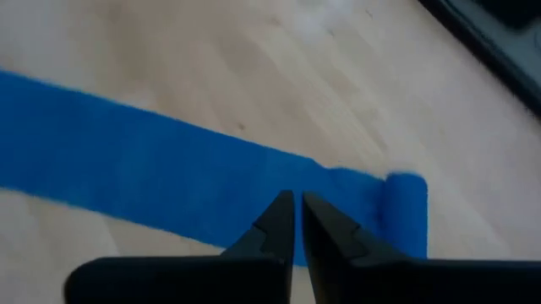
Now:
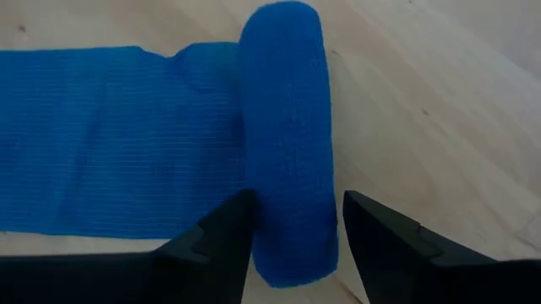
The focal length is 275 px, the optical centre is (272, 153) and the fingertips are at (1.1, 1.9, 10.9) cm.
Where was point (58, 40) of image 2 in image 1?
[263, 140]
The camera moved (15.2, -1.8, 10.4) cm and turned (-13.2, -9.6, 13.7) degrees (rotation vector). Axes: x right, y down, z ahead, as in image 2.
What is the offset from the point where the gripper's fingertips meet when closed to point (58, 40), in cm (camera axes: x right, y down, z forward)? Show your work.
In image 1: (263, 140)
Lens distortion: small
Corrected for the turn = (263, 140) rotated by (13.2, 9.6, -13.7) degrees = (299, 72)
Parallax in x = 299 - 58 = 241 px
Pixels from centre = 299 - 272 = 27 px
Depth = (focal length * move right - pixels from centre * move ahead) / parallax = (275 * 15.2 - 27 * 10.4) / 241 = (4180 - 280.8) / 241 = 3899.2 / 241 = 16.2 cm
Right of the camera: about -12.8 cm
Down from the camera: about -6.7 cm
Offset = (right, down, depth) - fingertips = (-12.8, -6.7, 16.2) - (1.1, 1.9, 10.9) = (-13.9, -8.6, 5.3) cm
Is that point where the fingertips would close? no
